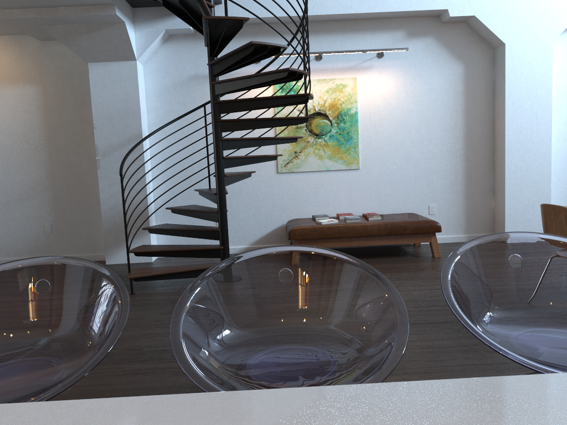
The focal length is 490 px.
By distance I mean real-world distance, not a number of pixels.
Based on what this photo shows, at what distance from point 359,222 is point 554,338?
469cm

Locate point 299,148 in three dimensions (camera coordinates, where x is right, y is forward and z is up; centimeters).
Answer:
(21, 652, 86)

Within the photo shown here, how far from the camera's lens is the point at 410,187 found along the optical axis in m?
6.62

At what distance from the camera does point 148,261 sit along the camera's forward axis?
6.35 meters

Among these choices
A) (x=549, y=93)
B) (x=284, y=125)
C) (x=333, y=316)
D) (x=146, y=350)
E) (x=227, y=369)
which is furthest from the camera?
(x=549, y=93)

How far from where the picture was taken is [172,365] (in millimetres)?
3064

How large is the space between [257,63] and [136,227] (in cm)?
263

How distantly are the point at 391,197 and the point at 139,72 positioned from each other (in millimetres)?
3651

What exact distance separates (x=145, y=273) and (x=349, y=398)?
4.37 metres

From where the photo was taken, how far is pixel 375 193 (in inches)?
260

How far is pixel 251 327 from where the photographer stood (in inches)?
49.7

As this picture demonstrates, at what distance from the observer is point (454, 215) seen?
21.9 feet

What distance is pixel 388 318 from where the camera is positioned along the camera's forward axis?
3.68 ft

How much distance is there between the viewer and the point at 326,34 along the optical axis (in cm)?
638

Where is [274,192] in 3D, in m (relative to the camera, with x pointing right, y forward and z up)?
(-0.12, 6.59, 0.27)

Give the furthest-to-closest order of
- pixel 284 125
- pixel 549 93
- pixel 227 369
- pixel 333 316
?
pixel 549 93 → pixel 284 125 → pixel 333 316 → pixel 227 369

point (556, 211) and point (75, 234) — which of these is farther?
point (75, 234)

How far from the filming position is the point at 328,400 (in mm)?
791

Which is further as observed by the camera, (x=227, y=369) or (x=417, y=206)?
(x=417, y=206)

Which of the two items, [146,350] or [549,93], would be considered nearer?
[146,350]

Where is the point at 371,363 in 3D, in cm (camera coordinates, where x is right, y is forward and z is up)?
(19, 104, -32)

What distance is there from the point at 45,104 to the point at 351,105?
4.00 metres

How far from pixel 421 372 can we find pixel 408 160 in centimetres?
420
